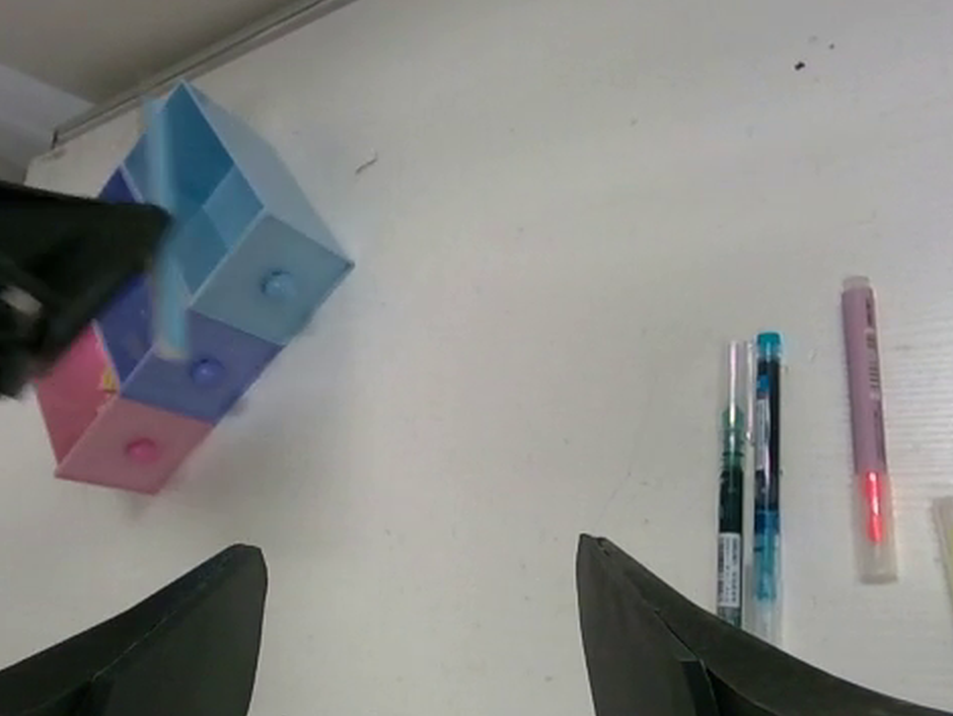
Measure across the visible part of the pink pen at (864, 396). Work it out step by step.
True span ≈ 12.1 cm
Endpoints: (855, 276), (878, 582)
Span in pixels = √((878 - 855)² + (582 - 276)²) = 307 px
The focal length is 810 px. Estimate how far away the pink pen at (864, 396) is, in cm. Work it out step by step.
Distance = focal length · true span / span in pixels = 810 · 12.1 / 307 = 31.9 cm
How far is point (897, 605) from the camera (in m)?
0.293
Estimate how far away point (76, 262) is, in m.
0.315
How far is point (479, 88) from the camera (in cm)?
47.2
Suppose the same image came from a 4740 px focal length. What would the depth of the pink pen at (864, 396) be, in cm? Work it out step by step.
Distance = focal length · true span / span in pixels = 4740 · 12.1 / 307 = 186.8 cm
